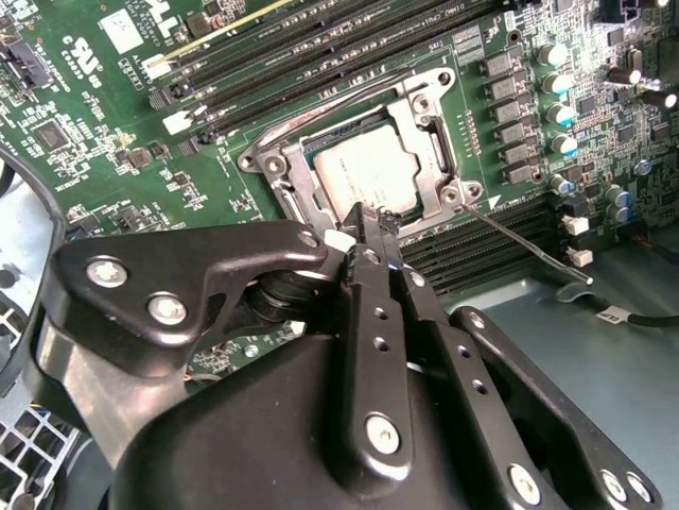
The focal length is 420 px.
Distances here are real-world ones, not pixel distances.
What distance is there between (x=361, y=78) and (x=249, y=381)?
0.14 meters

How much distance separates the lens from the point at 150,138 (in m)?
0.19

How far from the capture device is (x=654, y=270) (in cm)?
20.6

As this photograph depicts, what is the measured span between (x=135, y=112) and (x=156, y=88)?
0.01 m

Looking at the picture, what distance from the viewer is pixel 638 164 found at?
0.667 ft

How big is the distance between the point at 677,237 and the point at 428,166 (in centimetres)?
14.3

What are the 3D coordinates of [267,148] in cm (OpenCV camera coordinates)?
(-3.1, -4.7, 18.7)

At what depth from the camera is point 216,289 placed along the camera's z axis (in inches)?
3.54

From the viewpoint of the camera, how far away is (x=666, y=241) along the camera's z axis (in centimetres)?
21.9

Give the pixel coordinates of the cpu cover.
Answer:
[430,159]

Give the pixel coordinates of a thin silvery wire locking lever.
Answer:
(527, 244)

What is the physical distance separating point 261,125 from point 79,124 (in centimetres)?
7.9

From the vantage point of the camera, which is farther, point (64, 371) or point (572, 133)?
point (572, 133)

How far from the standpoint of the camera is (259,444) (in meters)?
0.06

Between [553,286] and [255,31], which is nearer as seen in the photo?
[255,31]

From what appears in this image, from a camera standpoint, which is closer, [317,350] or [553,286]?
[317,350]

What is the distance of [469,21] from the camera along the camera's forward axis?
169mm

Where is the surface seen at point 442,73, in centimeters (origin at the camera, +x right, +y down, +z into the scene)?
(4.5, -7.7, 17.9)

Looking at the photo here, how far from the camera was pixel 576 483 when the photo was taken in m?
0.08
